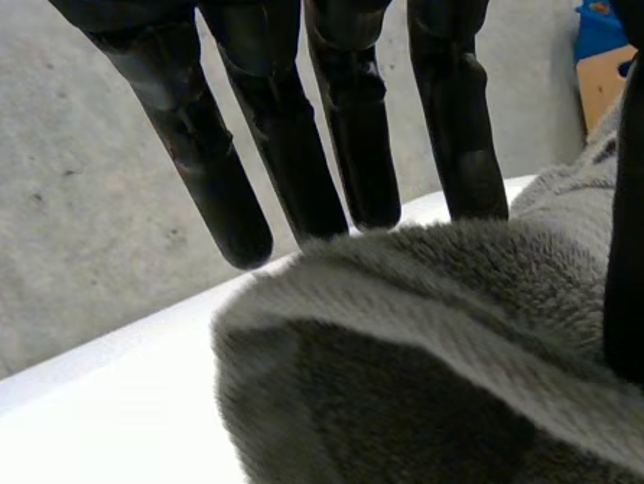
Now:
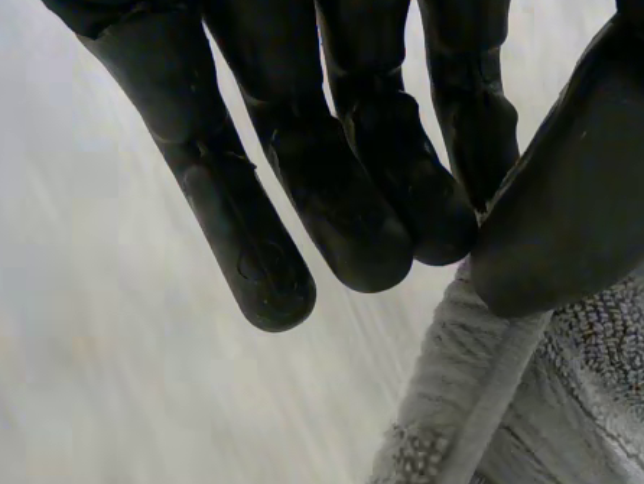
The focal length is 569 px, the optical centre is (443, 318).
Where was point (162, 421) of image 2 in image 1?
out of view
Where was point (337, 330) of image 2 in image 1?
out of view
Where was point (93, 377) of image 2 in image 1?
out of view
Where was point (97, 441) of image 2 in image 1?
out of view
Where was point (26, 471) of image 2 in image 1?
out of view
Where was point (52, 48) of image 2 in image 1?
out of view
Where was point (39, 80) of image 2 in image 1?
out of view
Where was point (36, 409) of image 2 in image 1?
out of view
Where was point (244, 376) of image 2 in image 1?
out of view
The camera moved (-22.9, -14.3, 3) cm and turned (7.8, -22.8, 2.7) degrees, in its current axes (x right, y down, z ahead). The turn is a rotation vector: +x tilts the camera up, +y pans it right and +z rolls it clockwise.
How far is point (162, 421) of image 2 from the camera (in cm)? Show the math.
In image 1: out of view, so can't triangulate
Estimated depth ≈ 50.7 cm
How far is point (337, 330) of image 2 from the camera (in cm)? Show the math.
In image 1: out of view, so can't triangulate
Estimated depth ≈ 58.5 cm
